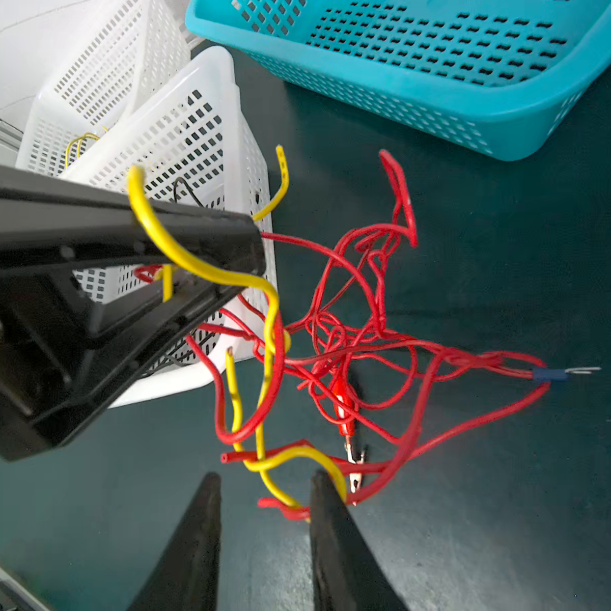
- the red clip seen at column 340, row 407 depth along approach from the jaw tips: 13 cm
- the red clip seen at column 340, row 407 left-right relation to gripper: Right
